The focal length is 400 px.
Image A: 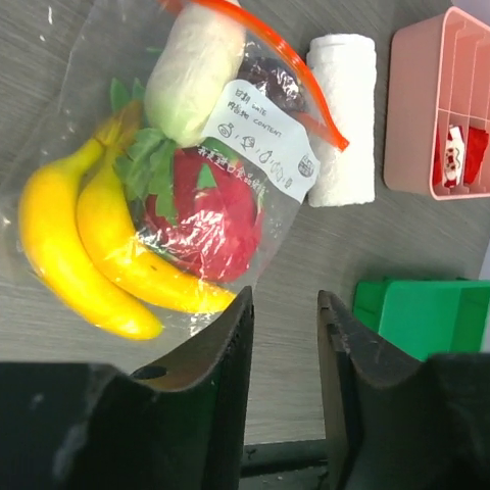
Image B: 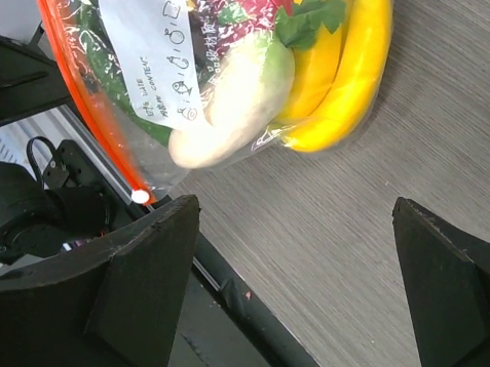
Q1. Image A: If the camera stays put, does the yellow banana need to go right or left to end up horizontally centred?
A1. right

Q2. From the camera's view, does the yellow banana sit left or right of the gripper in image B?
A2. right

